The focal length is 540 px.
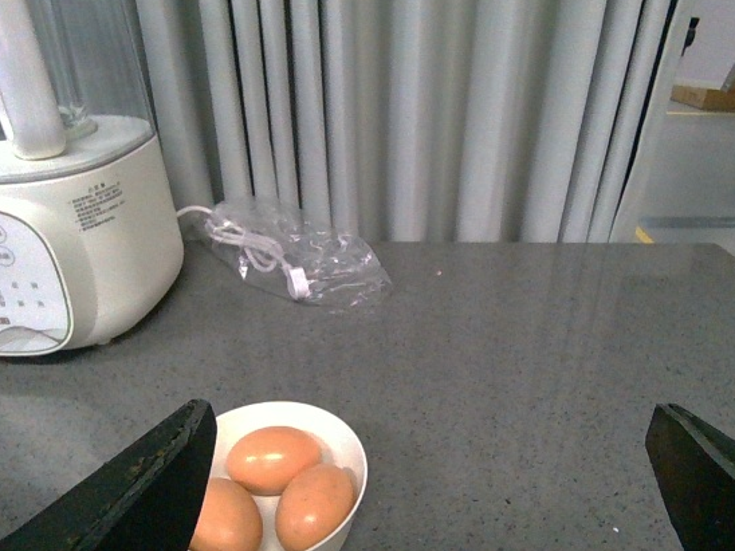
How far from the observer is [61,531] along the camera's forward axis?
0.215 feet

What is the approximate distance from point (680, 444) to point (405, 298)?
0.48m

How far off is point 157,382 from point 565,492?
328mm

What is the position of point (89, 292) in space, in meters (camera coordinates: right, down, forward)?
(-0.227, 0.015, 0.438)

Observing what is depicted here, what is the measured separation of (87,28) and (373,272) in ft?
1.21

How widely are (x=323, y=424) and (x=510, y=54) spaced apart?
47.0 cm

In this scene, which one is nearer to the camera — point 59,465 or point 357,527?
point 357,527

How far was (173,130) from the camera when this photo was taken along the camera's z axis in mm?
625

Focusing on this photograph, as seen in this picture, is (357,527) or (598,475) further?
(598,475)

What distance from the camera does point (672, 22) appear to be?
1.889 ft

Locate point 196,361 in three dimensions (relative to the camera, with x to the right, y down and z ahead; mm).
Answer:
(-151, 76, 473)

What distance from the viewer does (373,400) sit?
0.42 meters

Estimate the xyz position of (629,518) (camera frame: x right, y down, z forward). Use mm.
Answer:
(165, 153, 323)

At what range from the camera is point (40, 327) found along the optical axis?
43.3cm

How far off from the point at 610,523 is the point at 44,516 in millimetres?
340

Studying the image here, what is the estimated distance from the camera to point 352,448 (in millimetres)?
330

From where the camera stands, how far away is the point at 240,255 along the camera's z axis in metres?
0.62

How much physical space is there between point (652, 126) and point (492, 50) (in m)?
0.22

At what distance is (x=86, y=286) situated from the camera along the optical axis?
0.43 metres

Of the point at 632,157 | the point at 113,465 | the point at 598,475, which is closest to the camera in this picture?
the point at 113,465

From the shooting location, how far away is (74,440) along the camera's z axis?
39.0cm

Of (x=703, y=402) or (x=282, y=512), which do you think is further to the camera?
(x=703, y=402)

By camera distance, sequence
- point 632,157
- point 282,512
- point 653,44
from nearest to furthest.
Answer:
point 282,512 < point 653,44 < point 632,157
